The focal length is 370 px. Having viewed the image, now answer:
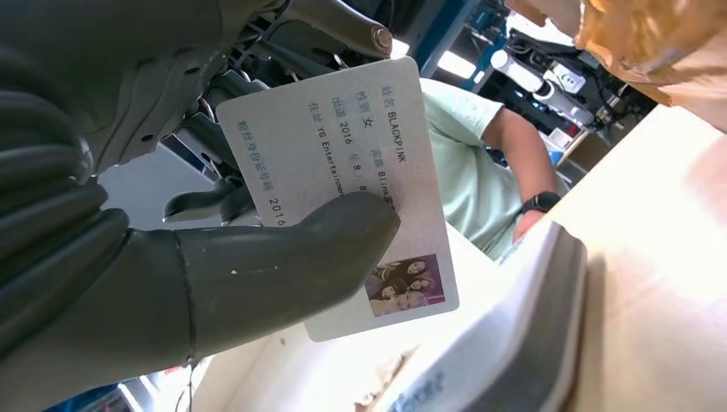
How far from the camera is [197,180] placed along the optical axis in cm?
49.3

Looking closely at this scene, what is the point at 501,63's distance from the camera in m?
1.921

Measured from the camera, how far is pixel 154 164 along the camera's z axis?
0.515 m
